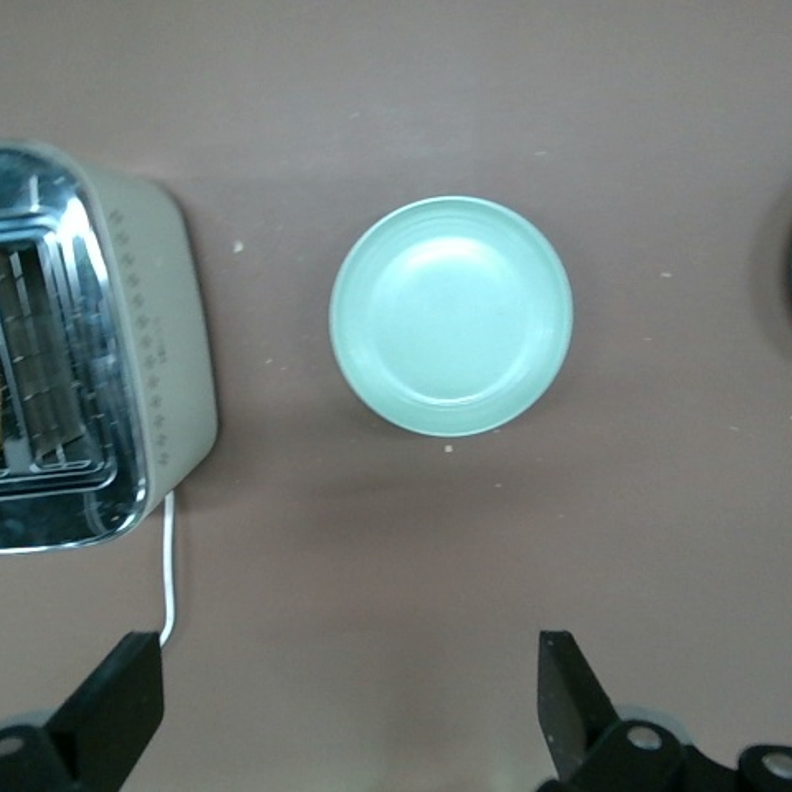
Going 47cm along the direction the fingers point: short of the toaster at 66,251 still? (yes/no) -> No
How far in front of the end effector tip, along its axis, is the blue plate at 451,296, in centimeters? Roughly is fine. -> Approx. 39cm
In this wrist-cam shot, should you move up or down to point straight at the blue plate at 451,296? -> Up
